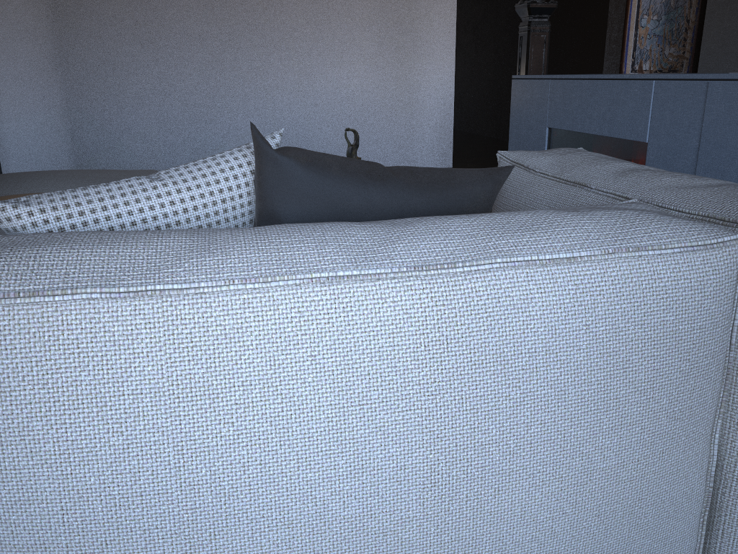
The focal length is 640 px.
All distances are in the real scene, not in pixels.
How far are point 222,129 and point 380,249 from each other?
514 cm

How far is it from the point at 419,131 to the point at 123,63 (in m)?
2.63

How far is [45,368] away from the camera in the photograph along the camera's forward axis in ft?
2.23

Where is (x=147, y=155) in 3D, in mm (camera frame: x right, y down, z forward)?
(-1919, -1087, 5534)

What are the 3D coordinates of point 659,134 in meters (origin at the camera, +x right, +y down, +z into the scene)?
(1.17, -0.59, 2.57)

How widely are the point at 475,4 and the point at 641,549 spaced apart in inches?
368

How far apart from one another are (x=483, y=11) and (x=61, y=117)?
5.95 m

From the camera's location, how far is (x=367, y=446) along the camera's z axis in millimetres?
759

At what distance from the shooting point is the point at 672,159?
2505mm

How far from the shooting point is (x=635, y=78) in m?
2.71

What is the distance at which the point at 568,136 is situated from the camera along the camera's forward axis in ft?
10.8

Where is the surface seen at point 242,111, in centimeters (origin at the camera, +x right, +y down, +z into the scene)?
(-111, -148, 559)

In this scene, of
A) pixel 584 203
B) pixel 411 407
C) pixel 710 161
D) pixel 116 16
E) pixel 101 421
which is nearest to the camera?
pixel 101 421

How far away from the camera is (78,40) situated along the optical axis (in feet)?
16.9

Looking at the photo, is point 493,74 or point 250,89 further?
point 493,74

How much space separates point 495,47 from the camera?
857 cm

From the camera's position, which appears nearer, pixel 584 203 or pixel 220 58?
pixel 584 203

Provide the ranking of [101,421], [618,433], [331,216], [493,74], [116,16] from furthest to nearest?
1. [493,74]
2. [116,16]
3. [331,216]
4. [618,433]
5. [101,421]

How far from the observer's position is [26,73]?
5.15 meters

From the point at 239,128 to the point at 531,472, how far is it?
206 inches

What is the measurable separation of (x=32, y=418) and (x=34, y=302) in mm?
125

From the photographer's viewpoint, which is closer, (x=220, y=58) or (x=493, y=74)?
(x=220, y=58)

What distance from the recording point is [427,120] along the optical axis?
19.6 feet
